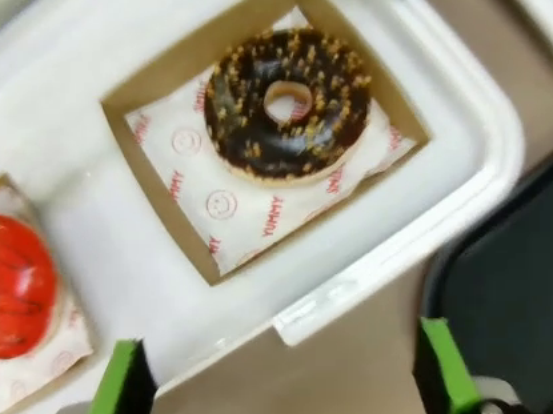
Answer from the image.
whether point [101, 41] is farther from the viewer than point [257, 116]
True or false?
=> True
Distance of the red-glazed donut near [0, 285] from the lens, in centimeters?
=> 25.4 centimetres
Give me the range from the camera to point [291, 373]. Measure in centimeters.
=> 27.0 centimetres
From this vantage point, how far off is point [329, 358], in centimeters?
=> 26.9 centimetres
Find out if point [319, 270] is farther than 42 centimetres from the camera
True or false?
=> False
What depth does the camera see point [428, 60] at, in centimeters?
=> 26.7 centimetres
